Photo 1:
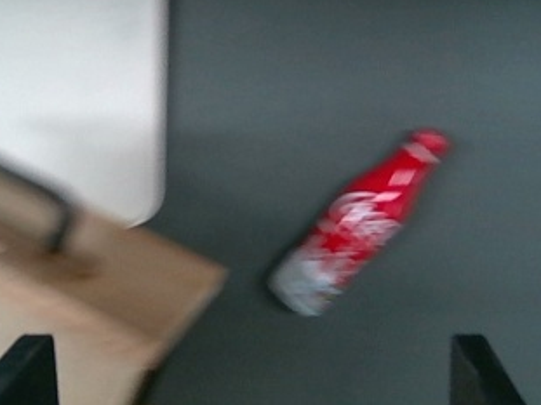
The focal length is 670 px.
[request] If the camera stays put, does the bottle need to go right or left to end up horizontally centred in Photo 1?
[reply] left
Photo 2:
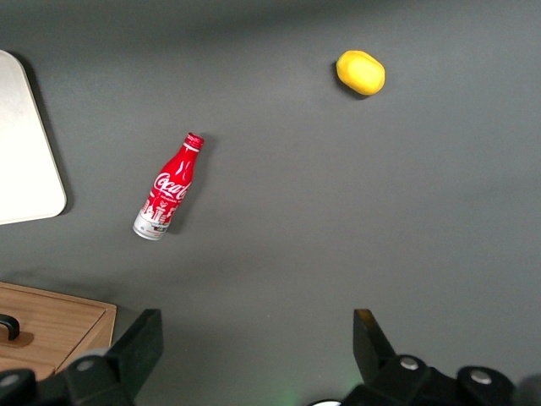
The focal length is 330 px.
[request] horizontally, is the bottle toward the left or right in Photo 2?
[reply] left
